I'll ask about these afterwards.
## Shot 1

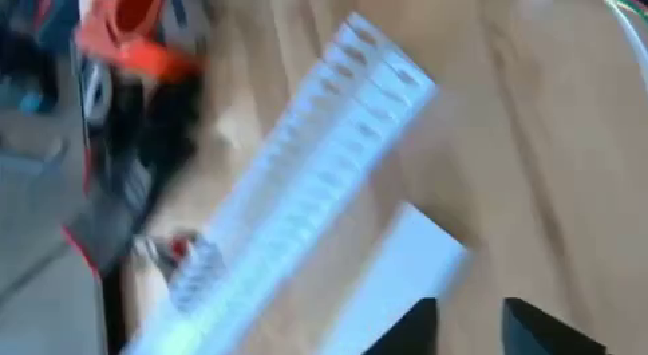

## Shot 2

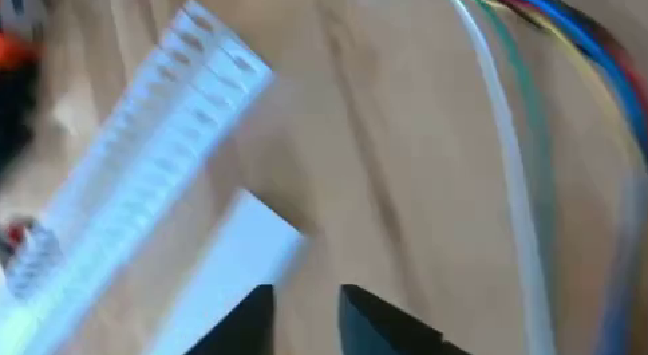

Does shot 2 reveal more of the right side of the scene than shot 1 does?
Yes.

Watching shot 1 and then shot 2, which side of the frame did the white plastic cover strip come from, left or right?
Right.

